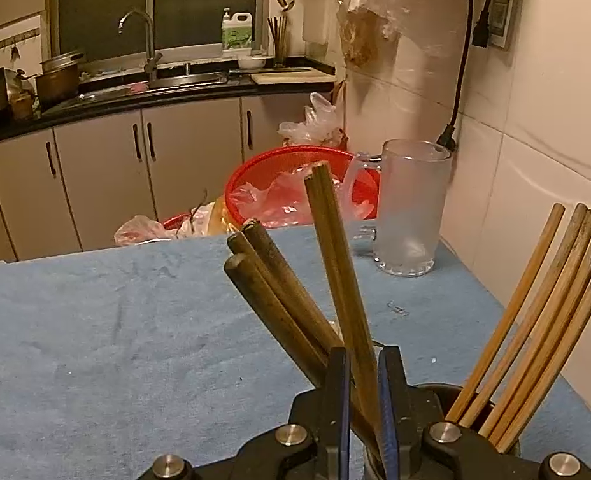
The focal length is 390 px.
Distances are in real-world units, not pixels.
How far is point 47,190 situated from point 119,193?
0.32m

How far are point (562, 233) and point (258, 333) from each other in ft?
1.29

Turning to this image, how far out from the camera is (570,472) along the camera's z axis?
0.05 m

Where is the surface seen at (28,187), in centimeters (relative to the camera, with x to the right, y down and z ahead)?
(-109.3, -22.1, 130.9)

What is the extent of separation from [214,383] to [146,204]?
1.28 metres

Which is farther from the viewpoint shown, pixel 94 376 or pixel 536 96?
pixel 536 96

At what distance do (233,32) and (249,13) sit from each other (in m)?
0.15

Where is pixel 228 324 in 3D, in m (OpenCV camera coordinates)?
(-0.070, 0.086, 0.390)

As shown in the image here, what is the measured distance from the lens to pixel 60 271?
0.47 m

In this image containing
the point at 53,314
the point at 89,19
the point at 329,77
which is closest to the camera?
the point at 53,314

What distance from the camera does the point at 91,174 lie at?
1.35 metres

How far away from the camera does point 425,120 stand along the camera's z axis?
2.445ft

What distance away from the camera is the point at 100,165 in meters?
1.35

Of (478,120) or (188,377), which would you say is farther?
(478,120)

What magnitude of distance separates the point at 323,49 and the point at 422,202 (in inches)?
49.24

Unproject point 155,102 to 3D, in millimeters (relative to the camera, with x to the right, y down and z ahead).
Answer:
(-513, -486, 1276)

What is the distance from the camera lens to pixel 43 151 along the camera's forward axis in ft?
4.13

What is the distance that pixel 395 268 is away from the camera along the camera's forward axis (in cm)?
46.5

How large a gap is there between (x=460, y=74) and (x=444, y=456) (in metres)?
0.64

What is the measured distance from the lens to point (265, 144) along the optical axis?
142.8 centimetres

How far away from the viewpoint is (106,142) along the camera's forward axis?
130.5 centimetres

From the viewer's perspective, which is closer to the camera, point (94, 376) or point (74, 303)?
point (94, 376)

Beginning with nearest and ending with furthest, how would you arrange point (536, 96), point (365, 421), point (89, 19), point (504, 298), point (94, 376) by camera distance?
point (365, 421) → point (94, 376) → point (536, 96) → point (504, 298) → point (89, 19)
